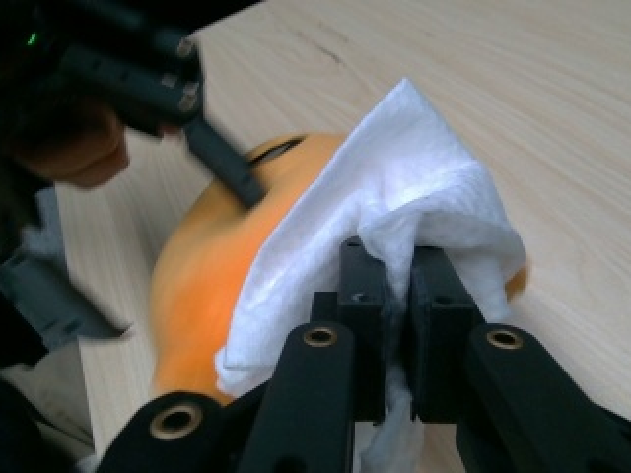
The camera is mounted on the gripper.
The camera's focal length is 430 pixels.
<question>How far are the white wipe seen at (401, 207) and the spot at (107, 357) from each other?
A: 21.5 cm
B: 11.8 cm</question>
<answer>A</answer>
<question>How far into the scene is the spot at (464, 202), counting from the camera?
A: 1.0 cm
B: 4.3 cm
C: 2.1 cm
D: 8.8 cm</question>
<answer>D</answer>
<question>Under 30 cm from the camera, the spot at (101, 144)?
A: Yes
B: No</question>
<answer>A</answer>
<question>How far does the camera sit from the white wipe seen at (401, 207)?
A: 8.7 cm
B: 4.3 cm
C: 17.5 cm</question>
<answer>A</answer>
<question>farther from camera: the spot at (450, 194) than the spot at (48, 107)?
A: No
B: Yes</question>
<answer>A</answer>
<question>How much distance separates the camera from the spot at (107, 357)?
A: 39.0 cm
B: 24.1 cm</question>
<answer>B</answer>
